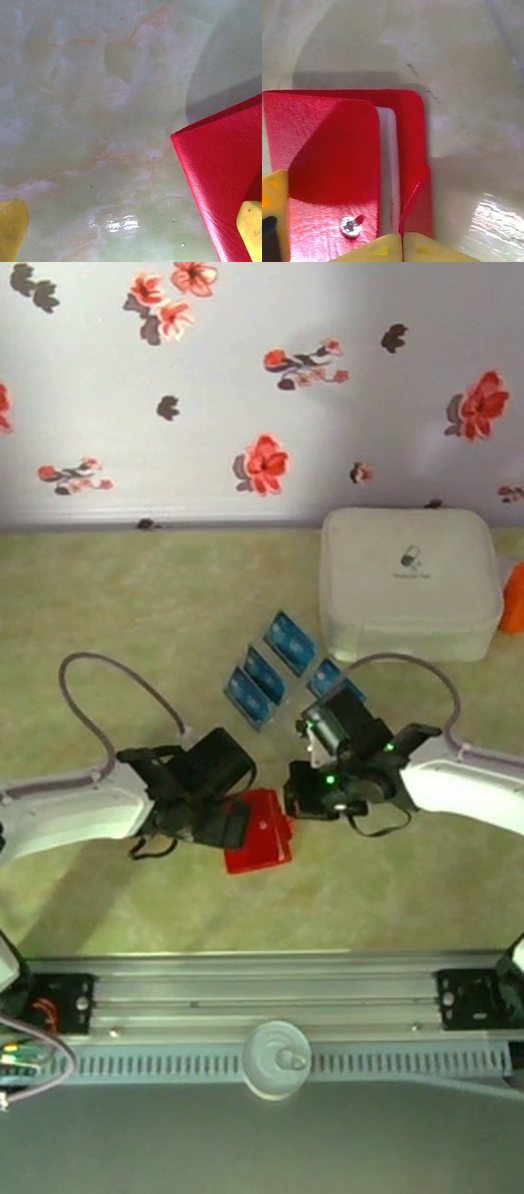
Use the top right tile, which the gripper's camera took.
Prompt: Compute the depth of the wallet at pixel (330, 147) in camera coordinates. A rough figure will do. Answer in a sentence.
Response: By my estimate, the wallet at pixel (330, 147) is 13cm from the camera.

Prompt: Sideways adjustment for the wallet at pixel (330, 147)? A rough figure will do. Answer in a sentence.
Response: Taken left-right from the claw, the wallet at pixel (330, 147) is located 3cm left.

